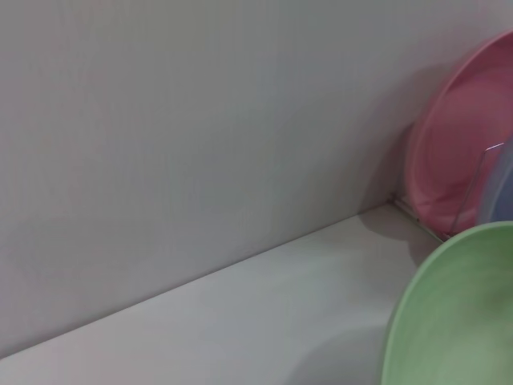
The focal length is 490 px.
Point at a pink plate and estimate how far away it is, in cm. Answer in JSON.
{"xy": [461, 152], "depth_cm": 47.0}
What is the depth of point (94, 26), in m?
0.277
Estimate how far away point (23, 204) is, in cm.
32.0
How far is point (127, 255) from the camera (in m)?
0.391
